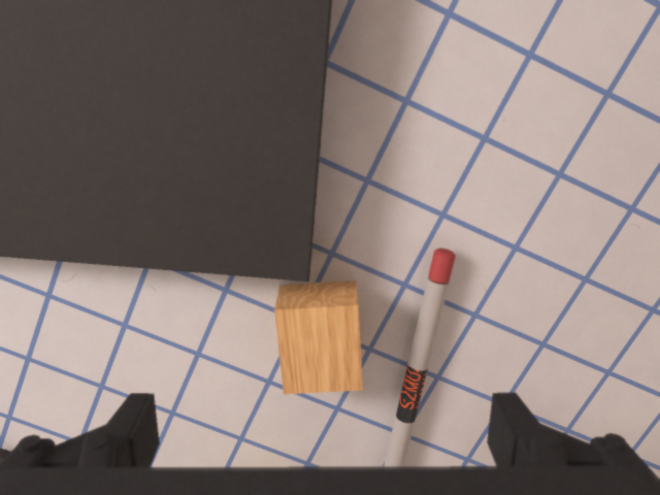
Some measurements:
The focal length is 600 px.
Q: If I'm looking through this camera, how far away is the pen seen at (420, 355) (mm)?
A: 245 millimeters
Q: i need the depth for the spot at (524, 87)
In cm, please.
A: 21.7 centimeters
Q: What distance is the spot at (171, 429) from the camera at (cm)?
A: 26.8 centimeters
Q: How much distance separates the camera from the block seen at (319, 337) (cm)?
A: 22.6 centimeters
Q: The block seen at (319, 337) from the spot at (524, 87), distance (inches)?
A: 4.7 inches
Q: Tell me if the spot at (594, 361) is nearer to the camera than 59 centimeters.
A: yes
